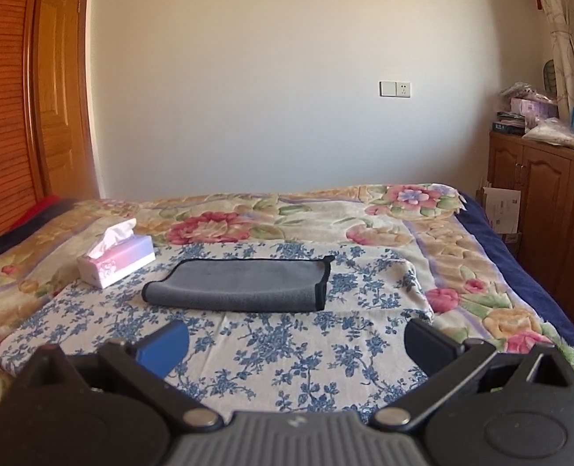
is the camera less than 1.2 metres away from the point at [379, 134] No
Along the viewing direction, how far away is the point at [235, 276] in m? Roughly 0.56 metres
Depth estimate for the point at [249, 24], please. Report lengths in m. Roughly 1.53 metres
